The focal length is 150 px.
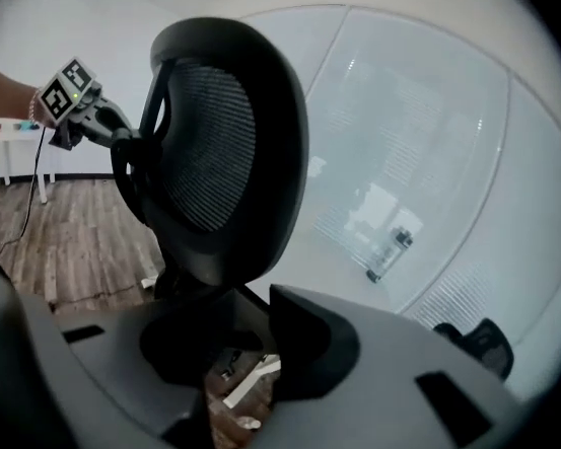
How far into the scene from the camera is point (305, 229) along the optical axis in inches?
33.58

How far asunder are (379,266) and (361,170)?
0.466 m

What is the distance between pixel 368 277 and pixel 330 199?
1.425 ft

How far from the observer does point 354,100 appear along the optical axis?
612 mm

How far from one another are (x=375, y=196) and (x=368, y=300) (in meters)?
0.471

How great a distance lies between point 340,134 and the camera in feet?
2.247

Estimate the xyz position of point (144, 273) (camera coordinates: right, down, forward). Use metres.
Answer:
(-1.052, 0.413, 0.913)

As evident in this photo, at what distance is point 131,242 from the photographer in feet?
3.306

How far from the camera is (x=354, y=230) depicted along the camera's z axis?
73.8 centimetres

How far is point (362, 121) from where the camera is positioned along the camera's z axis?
0.623m

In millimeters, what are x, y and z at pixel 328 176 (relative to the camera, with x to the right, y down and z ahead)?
(247, -239, 754)

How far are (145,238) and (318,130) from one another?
1.664 meters

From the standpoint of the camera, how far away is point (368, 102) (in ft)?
1.922

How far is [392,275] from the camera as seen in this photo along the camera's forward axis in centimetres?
67.6

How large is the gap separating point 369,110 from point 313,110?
11.45 inches

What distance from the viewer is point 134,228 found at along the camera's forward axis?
1121mm

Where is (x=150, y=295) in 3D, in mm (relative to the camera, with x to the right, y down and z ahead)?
(-910, 539, 827)

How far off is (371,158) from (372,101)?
11.62 inches
